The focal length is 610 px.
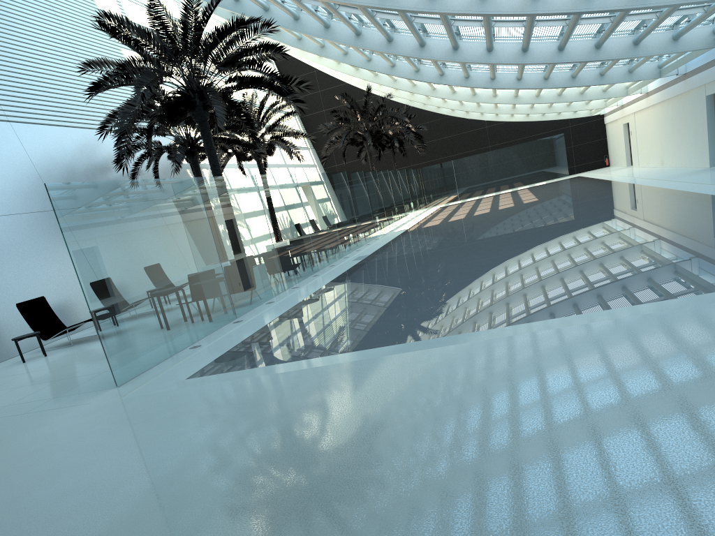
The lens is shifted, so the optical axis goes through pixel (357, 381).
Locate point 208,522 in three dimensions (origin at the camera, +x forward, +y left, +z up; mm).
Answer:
(3687, 903, -855)

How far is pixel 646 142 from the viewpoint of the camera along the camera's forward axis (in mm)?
28707

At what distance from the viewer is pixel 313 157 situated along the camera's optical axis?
4208 centimetres

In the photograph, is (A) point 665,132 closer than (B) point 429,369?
No

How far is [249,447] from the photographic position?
4777 mm

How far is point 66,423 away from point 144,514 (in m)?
3.42

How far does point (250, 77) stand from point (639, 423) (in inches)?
538

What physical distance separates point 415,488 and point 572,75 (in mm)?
22970

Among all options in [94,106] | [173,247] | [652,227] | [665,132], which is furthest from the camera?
[665,132]

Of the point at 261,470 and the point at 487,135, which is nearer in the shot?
the point at 261,470

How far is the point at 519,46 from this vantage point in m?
16.9

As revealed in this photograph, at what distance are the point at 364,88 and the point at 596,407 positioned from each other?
4162cm

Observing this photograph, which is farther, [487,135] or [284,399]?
[487,135]

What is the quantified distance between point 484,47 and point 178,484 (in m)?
16.9

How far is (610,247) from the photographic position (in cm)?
1009

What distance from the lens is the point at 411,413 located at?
467 cm

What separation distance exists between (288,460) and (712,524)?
2.66 meters

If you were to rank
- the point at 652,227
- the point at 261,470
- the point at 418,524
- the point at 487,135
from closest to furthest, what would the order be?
the point at 418,524 < the point at 261,470 < the point at 652,227 < the point at 487,135

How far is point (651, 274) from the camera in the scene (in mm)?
7510

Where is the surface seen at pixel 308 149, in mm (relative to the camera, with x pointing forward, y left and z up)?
(41690, 3371, 15911)

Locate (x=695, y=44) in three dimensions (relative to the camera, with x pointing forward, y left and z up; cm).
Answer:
(1599, -889, 886)

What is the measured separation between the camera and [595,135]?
3905 centimetres

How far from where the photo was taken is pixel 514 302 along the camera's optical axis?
776 cm
